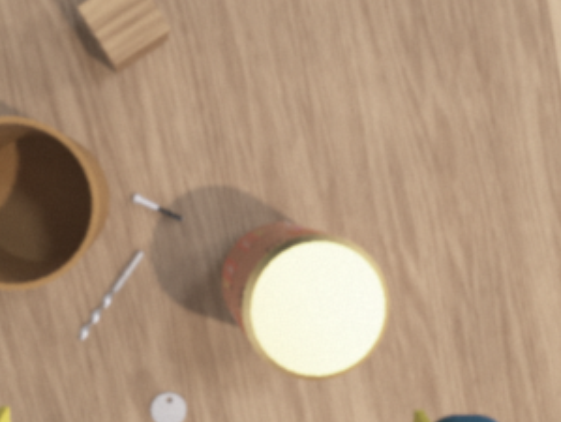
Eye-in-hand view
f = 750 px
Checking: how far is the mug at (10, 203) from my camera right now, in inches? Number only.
17.4
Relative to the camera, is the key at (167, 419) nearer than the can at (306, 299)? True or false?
False
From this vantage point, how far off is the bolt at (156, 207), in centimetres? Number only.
45.8
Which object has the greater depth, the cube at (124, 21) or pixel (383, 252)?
pixel (383, 252)
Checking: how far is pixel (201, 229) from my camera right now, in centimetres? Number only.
46.8
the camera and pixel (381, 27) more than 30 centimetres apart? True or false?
True
